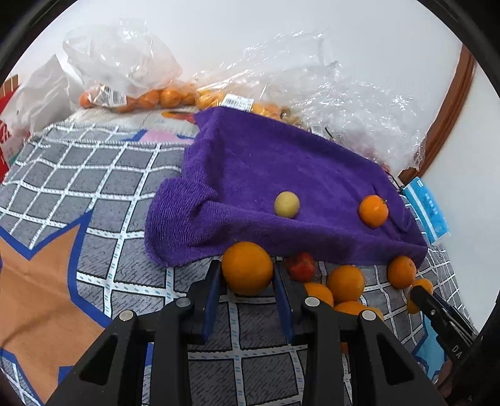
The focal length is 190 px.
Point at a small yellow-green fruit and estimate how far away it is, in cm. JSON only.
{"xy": [287, 204], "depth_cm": 16.4}
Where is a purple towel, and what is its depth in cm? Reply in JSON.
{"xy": [281, 162], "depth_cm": 24.4}
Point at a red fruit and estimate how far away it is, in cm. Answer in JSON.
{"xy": [302, 265], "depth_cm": 13.1}
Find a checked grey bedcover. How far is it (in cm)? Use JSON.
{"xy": [94, 187], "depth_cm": 13.5}
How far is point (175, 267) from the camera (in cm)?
11.8
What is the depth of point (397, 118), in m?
0.226
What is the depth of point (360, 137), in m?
0.305
